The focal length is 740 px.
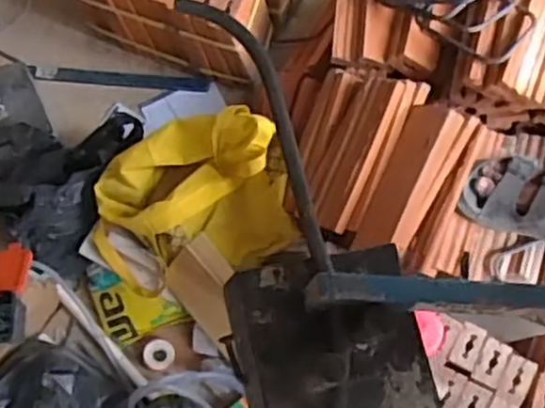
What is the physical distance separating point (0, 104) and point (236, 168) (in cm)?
44.2

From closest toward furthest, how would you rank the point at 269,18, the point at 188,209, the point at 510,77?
the point at 510,77, the point at 188,209, the point at 269,18

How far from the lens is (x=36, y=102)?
1295 millimetres

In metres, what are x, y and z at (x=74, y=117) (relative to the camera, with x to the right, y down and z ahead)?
(-0.382, -0.168, 1.407)

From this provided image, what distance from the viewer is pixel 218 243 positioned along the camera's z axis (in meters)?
1.254

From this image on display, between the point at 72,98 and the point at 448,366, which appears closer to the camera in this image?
the point at 448,366

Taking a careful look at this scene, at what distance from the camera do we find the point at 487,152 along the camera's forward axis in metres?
1.157

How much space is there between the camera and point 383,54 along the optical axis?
1.157 m

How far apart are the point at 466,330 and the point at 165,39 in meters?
0.703

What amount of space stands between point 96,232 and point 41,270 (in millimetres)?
113

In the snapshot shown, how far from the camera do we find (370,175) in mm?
1068

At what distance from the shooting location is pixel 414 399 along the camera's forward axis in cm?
33.3

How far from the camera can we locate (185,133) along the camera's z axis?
46.97 inches

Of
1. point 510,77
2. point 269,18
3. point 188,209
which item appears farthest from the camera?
point 269,18

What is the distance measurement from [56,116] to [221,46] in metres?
0.392

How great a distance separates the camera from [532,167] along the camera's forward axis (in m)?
1.123

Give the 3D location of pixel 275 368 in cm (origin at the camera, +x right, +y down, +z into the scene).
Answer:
(0.1, 7.3, 32.8)

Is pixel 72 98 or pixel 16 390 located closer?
pixel 16 390

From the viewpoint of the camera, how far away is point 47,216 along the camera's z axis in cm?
123.2

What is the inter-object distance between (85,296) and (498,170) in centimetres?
70.8

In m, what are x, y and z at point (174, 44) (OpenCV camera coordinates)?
(-0.174, -0.283, 1.300)

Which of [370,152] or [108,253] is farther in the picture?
[108,253]

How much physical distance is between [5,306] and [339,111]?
0.591m
